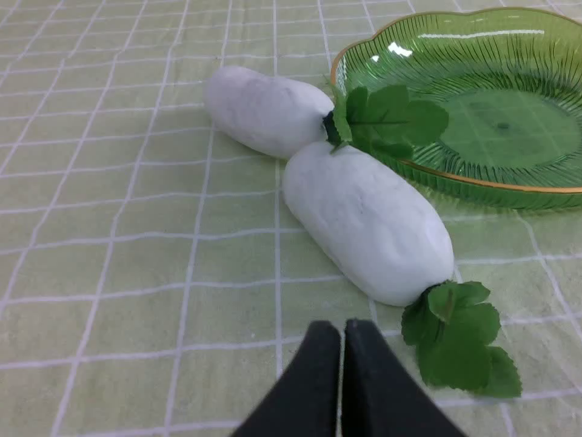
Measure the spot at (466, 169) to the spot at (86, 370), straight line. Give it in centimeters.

25.2 cm

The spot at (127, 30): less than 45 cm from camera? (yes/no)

No

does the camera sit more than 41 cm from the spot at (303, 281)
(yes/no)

No

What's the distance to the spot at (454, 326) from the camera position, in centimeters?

22.6 cm

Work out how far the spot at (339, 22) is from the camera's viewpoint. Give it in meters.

0.552 m

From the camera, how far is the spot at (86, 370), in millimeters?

265 mm

